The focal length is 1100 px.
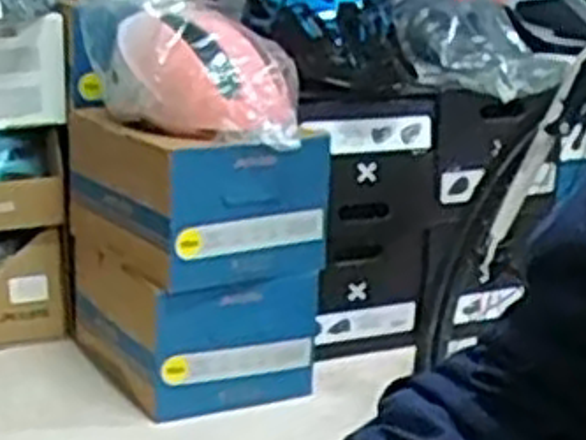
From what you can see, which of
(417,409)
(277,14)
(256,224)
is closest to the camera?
(417,409)

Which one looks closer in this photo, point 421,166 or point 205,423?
point 205,423

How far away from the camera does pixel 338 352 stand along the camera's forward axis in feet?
5.14

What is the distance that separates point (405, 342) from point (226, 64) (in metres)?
0.52

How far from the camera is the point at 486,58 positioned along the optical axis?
1547mm

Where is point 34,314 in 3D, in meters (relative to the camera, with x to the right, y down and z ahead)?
(-0.376, 0.137, 1.573)

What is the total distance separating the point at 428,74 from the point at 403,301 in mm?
325

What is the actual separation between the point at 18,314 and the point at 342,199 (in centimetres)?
49.9

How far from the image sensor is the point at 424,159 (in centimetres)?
153.1

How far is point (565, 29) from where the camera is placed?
165.4 cm

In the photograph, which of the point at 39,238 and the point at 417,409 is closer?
the point at 417,409

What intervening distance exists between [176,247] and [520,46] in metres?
0.61

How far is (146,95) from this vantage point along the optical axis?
53.73 inches

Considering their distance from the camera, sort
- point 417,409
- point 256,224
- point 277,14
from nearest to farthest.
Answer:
point 417,409 → point 256,224 → point 277,14

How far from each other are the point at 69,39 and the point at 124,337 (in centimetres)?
40.2

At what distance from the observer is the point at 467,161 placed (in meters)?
1.56

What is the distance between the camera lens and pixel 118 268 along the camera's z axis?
143.0 centimetres

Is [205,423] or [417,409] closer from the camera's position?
[417,409]

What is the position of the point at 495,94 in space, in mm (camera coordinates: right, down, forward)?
(279, -173, 1545)

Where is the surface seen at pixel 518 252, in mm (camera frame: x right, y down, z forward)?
(259, 38, 1282)

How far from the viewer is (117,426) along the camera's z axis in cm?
135.6

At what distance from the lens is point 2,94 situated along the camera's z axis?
4.830 feet

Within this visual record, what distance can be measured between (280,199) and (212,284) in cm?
13.6
